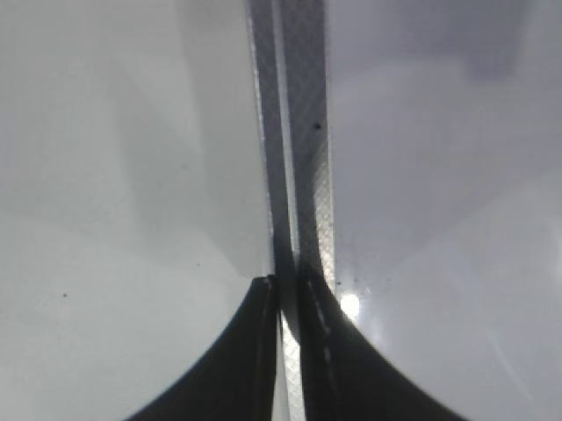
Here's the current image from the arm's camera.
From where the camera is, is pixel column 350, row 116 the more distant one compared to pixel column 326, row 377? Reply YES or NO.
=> YES
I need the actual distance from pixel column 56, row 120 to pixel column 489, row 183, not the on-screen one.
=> The vector from pixel column 56, row 120 to pixel column 489, row 183 has a length of 0.121 meters.
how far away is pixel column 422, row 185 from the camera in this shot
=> In camera coordinates, pixel column 422, row 185 has a depth of 0.126 meters.
